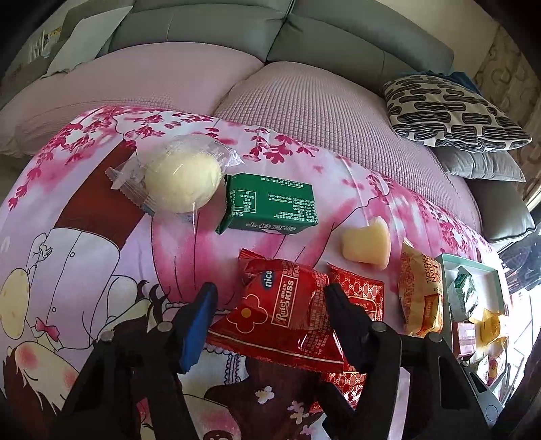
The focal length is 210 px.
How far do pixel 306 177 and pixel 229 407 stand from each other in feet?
0.699

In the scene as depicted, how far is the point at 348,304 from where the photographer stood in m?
0.091

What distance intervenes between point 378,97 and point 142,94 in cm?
66.7

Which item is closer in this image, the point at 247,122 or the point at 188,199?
the point at 188,199

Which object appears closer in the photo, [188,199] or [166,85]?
[188,199]

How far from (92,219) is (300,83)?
0.480 meters

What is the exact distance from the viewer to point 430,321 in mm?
123

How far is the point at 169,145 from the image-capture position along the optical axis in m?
0.117

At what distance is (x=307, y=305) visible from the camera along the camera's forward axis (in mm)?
103

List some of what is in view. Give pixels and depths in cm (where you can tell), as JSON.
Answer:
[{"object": "green packet", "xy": [270, 206], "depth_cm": 15.2}, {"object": "wrapped pale bun", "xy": [182, 182], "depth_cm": 12.1}, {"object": "pink cartoon cloth", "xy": [84, 254]}, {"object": "puffy red Kiss packet", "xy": [284, 314], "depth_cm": 9.9}]

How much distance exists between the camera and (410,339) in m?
0.064

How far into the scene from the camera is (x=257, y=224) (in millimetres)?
154

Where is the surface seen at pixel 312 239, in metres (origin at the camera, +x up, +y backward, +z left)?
(-0.005, -0.178, -0.037)

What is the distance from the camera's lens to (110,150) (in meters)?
0.155

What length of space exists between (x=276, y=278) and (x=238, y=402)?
0.089 meters

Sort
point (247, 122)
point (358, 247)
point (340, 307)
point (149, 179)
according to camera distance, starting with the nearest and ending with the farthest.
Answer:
point (340, 307) < point (149, 179) < point (358, 247) < point (247, 122)

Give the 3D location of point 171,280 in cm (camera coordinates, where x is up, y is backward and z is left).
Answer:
(-3.1, -12.4, 6.5)

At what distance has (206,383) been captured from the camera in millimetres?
102
